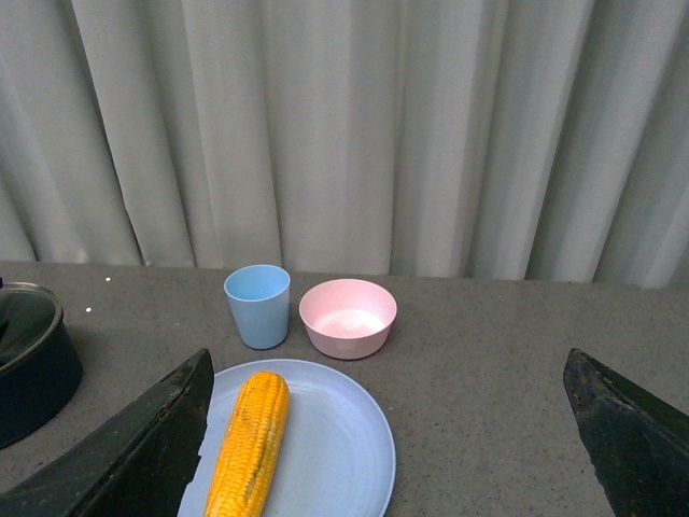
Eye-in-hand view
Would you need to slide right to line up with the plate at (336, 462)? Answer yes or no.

No

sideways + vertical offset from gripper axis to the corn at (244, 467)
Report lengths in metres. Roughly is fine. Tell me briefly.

Shift 0.09 metres to the left and 0.24 metres down.

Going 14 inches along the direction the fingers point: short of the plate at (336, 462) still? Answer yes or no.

No

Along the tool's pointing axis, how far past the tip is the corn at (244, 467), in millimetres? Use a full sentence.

Moving straight along its axis, the tool tip reaches the level of the corn at (244, 467) after 136 millimetres.

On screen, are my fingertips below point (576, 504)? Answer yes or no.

No.

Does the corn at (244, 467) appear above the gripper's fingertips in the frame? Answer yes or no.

No.

